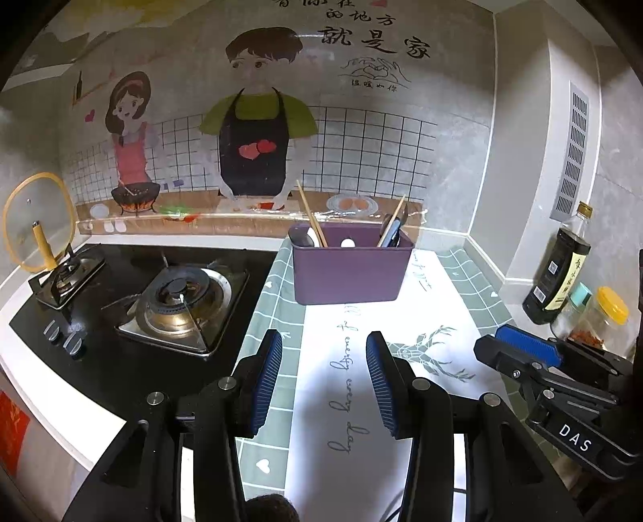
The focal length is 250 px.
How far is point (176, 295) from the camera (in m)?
0.34
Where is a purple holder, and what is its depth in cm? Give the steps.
Pixel: (365, 272)
Opposite edges: (293, 265), (408, 260)
Size in the image = sqrt((408 - 293)^2 + (265 - 260)^2) = 115 px
Actual size ≈ 18.0 cm
Depth = focal length * actual size / size in the image = 250 * 18.0 / 115 = 39.1 cm
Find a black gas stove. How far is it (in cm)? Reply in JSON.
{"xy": [144, 319], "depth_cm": 32.5}
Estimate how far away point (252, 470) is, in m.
0.18
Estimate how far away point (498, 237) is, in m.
0.43
